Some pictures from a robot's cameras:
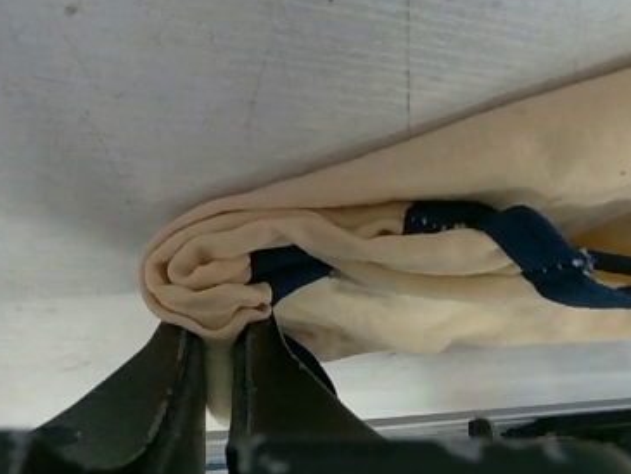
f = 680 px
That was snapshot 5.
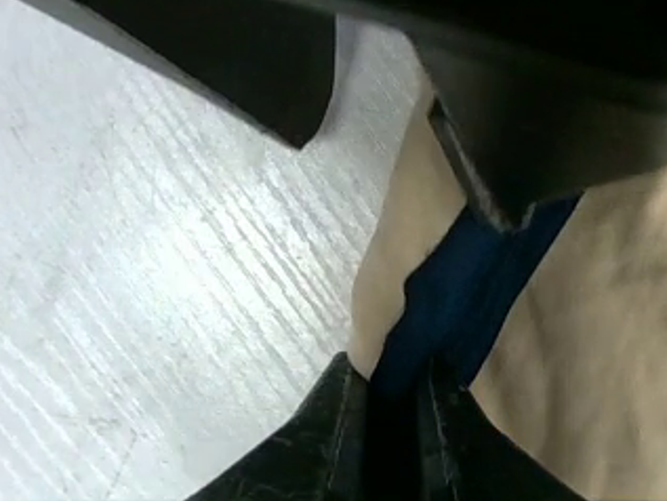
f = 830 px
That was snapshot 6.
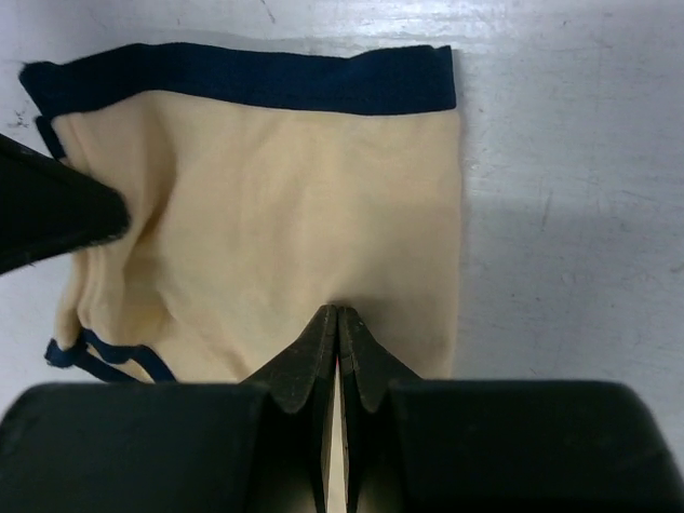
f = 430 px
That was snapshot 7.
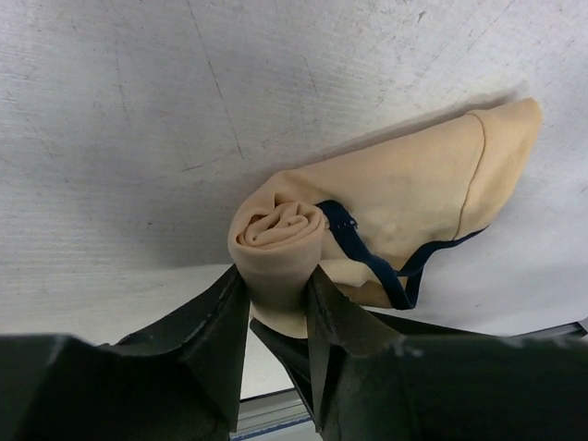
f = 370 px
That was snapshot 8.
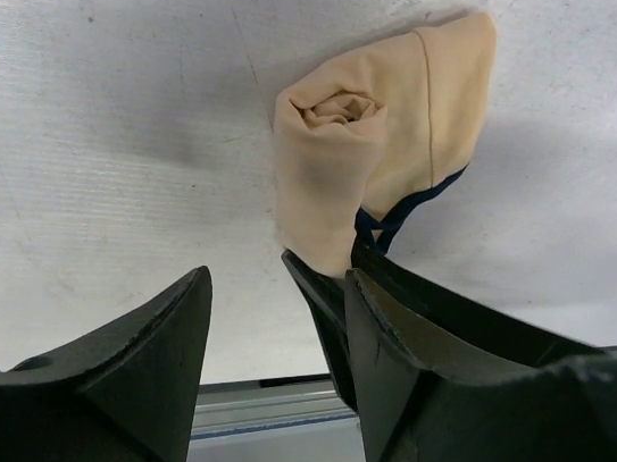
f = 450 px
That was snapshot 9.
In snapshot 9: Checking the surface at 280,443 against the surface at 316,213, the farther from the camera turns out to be the surface at 280,443.
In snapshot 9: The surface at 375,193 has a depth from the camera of 19.5 cm.
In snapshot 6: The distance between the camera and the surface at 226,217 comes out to 15.7 cm.
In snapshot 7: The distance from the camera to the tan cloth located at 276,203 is 13.7 cm.
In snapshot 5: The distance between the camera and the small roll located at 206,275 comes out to 12.7 cm.
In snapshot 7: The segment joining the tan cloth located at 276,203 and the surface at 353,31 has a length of 5.5 cm.
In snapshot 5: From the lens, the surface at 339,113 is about 10.5 cm away.
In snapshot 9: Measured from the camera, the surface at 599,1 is 16.5 cm away.
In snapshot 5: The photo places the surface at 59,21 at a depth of 7.7 cm.
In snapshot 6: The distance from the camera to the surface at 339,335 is 15.6 cm.
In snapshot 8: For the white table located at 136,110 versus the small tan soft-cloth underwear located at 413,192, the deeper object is the small tan soft-cloth underwear.
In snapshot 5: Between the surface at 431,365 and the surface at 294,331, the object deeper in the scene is the surface at 431,365.
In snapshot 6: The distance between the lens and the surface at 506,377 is 13.8 cm.
